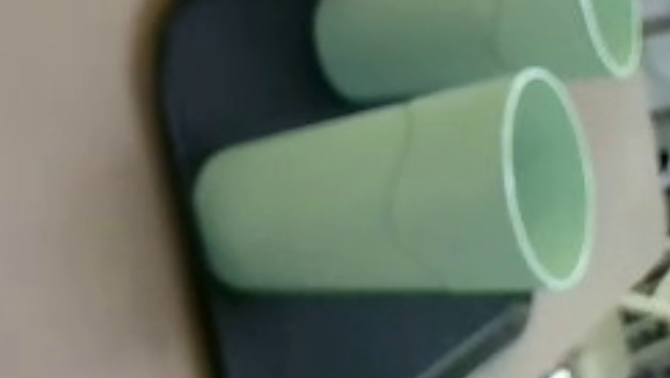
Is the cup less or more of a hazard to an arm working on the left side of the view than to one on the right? less
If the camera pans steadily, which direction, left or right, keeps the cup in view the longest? right
